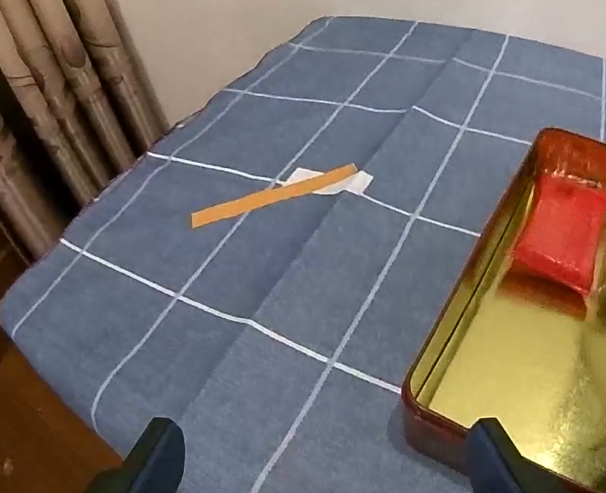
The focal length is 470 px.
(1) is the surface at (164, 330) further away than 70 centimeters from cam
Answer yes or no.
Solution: no
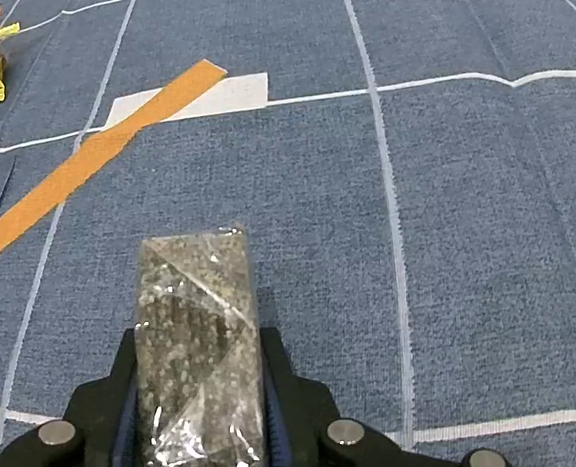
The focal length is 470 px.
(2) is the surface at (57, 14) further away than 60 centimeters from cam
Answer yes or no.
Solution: no
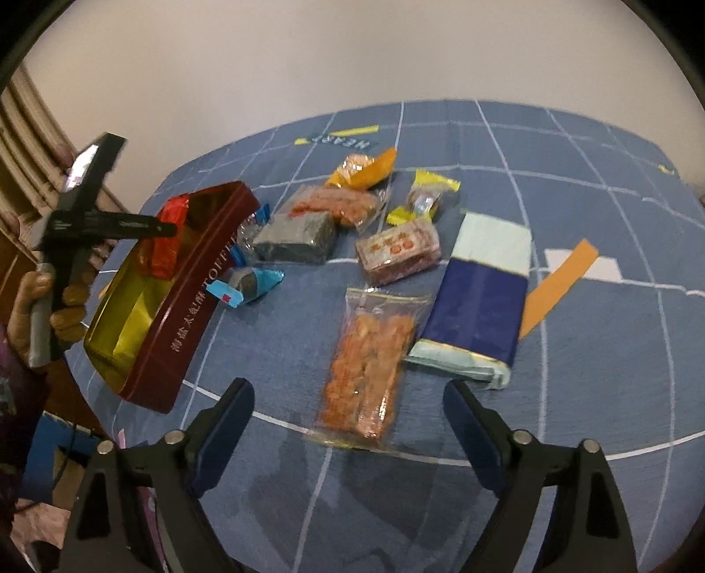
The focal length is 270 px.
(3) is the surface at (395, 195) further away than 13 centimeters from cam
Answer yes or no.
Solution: yes
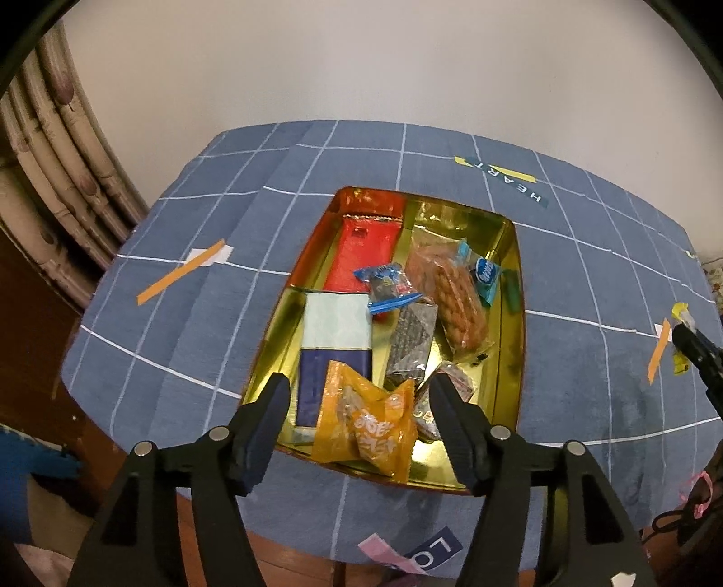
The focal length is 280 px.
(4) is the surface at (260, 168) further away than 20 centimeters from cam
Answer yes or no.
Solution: yes
